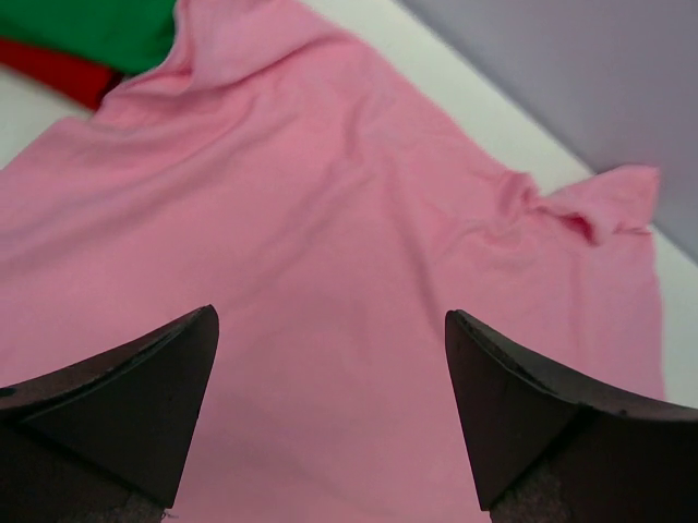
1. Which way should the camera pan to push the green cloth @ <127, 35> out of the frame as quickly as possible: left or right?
Right.
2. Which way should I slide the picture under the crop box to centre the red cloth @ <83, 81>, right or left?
Right.
